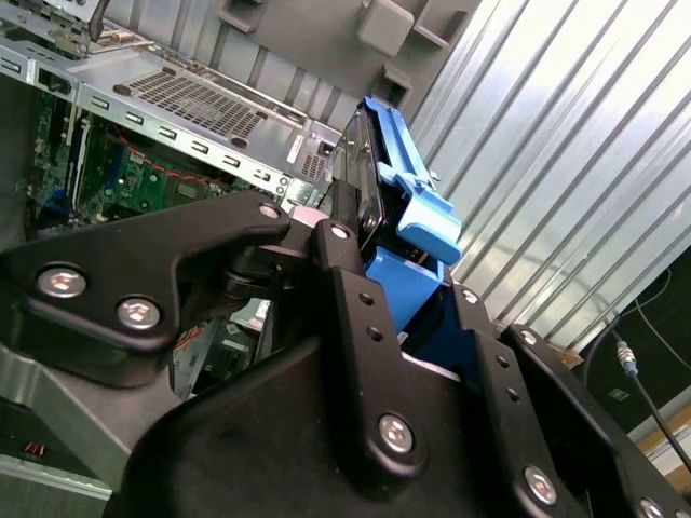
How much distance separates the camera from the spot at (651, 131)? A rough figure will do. Somewhere near 44 cm.
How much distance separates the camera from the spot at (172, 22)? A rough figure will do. Somewhere near 40 cm.
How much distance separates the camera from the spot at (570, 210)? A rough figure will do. Somewhere near 49 cm.
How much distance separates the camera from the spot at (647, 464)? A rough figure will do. Somewhere near 9 cm.
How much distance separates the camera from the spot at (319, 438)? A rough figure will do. Somewhere near 6 cm.
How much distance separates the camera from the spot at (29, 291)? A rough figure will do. Somewhere near 6 cm.
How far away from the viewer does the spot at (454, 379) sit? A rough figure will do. It's roughly 9 cm from the lens.
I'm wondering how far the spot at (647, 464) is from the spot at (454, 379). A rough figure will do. My estimate is 4 cm.
